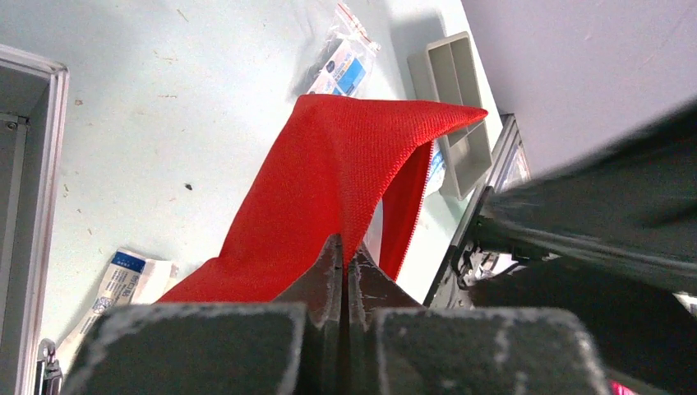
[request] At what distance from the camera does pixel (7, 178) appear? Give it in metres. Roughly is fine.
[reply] Pixel (7, 178) sits about 0.21 m away.
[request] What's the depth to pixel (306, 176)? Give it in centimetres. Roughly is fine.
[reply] Around 16 cm.
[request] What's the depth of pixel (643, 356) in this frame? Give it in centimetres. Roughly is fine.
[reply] It's about 12 cm away.
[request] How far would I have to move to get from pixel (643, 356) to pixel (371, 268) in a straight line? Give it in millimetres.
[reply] ~104 mm
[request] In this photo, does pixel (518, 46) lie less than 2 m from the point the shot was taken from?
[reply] yep
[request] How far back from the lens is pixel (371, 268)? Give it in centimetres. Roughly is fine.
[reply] Maybe 10 cm.
